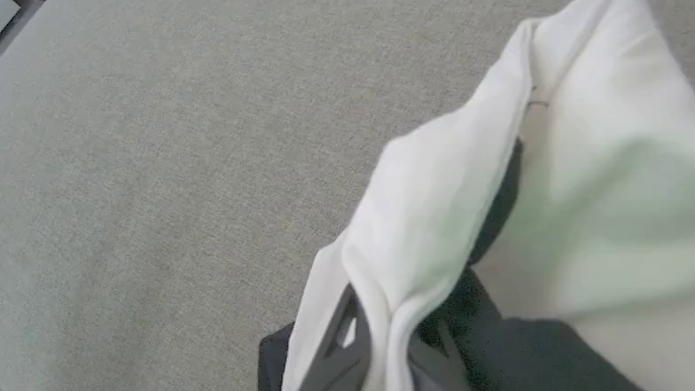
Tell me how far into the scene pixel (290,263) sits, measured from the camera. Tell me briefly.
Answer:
Roughly 240 millimeters from the viewpoint.
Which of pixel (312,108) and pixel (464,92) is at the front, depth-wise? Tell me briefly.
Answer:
It's pixel (464,92).
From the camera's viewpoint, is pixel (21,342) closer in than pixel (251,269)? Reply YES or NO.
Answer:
NO
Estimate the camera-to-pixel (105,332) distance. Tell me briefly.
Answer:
That's 283 millimeters.
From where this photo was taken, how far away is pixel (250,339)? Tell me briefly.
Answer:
Around 232 millimeters.
